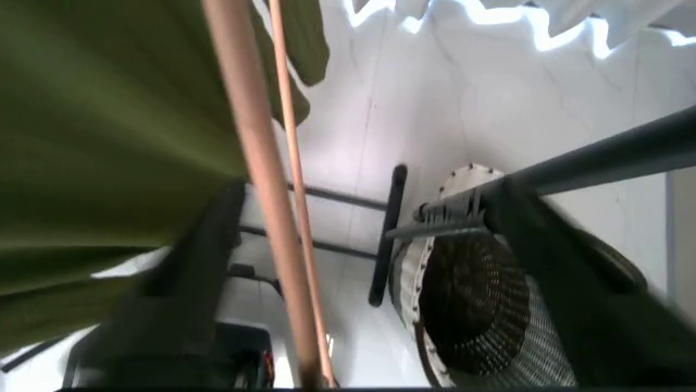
1. What distance is the point at (641, 103) from the camera at? Tell me briefly.
The scene depth at the point at (641, 103) is 109 cm.
2. Range to the point at (548, 103)? Answer in a sentence.
Along the camera's viewing axis, the point at (548, 103) is 106 cm out.
3. Determine the distance from the point at (496, 28) to the point at (387, 207). Answer in a sentence.
Going straight from the point at (496, 28) to the point at (387, 207) covers 65 cm.
4. Has the point at (588, 108) got more than 50 cm of space between it and the camera? (yes/no)
Yes
5. What's the depth of the point at (387, 207) in this frame? Answer in a sentence.
From the lens, the point at (387, 207) is about 100 cm away.
6. Determine whether the point at (472, 61) is positioned at a distance of less than 200 cm from the camera. (yes/no)
Yes
7. How far into the scene is the point at (326, 17), counting from the camera? Tell me briefly.
The scene depth at the point at (326, 17) is 108 cm.
